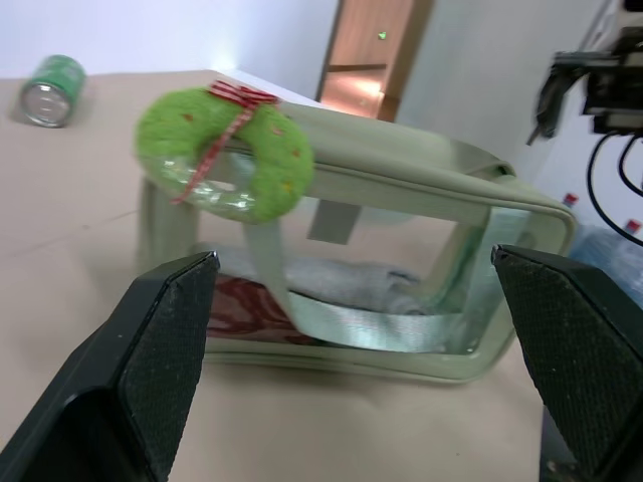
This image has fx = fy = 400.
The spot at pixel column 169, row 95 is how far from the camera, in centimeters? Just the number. 18
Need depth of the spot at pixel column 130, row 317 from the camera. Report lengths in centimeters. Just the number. 7
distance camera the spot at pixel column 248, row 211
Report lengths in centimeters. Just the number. 18
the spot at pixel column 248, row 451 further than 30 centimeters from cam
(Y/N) N
